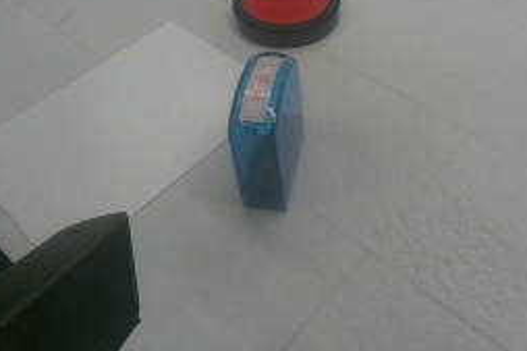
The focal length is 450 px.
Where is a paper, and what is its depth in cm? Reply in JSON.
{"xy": [77, 163], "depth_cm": 23.7}
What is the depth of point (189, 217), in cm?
21.7
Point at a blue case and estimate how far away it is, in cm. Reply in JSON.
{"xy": [266, 102], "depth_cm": 17.7}
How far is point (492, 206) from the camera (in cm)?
21.6
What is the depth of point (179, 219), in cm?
21.7
